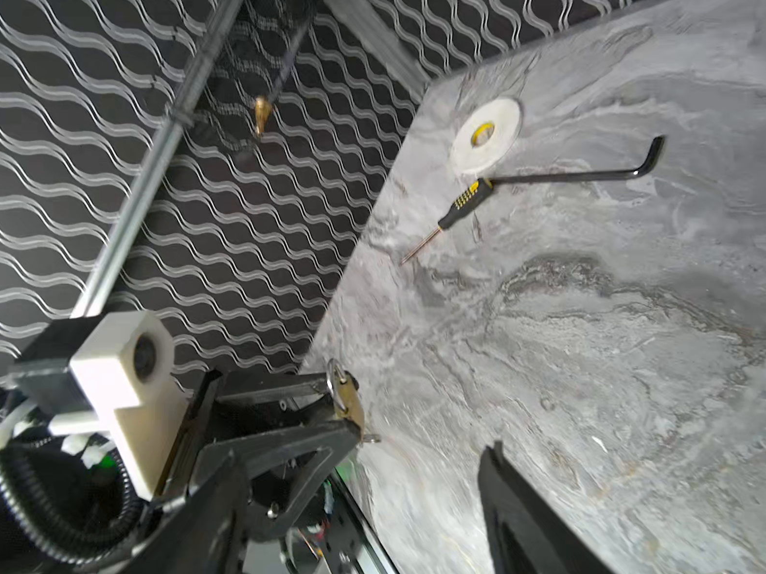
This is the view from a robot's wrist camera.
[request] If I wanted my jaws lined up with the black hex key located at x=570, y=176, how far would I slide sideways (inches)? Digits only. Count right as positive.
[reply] 10.0
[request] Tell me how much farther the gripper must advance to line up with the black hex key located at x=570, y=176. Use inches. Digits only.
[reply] 13.5
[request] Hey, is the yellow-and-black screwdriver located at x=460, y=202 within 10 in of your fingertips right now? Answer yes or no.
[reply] no
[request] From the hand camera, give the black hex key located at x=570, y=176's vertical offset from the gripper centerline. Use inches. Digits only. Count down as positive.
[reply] -0.8
